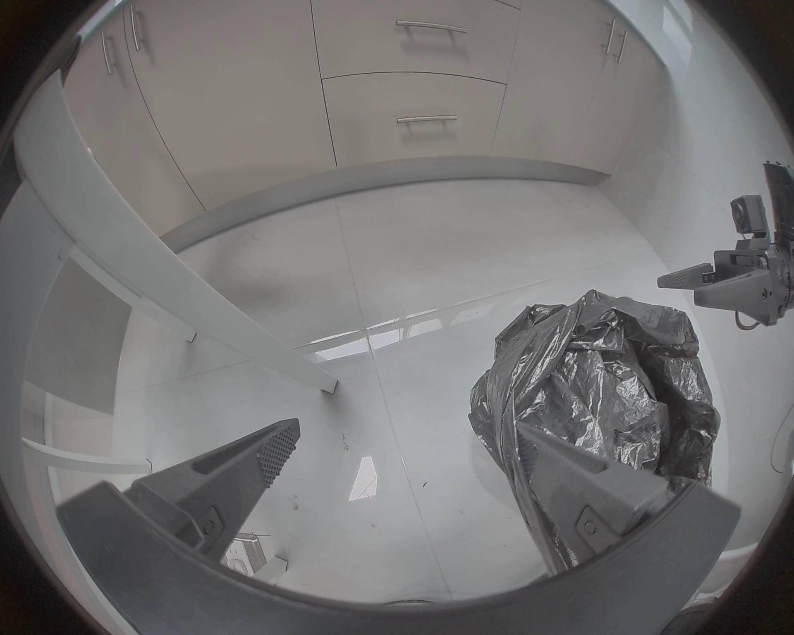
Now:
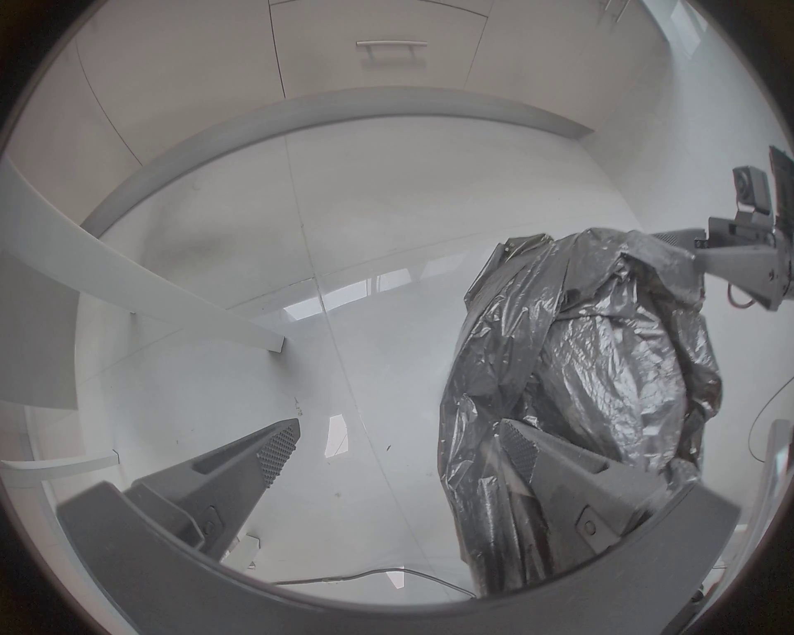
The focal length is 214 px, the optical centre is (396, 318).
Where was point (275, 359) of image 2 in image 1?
[327, 399]
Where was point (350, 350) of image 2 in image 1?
[394, 395]
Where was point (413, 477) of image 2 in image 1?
[445, 513]
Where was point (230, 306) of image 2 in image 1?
[288, 349]
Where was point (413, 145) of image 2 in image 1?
[447, 208]
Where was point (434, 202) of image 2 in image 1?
[467, 263]
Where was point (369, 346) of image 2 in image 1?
[411, 392]
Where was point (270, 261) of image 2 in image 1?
[325, 312]
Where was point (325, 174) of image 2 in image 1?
[372, 237]
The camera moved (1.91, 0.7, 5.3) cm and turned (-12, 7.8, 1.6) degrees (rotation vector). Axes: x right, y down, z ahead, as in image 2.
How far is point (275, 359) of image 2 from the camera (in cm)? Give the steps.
Match in image 1: (327, 399)
Lens distortion: too large to triangulate
Depth ≈ 29.0 cm
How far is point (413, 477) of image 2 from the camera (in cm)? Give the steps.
Match in image 1: (445, 513)
Lens distortion: too large to triangulate
Depth ≈ 26.9 cm
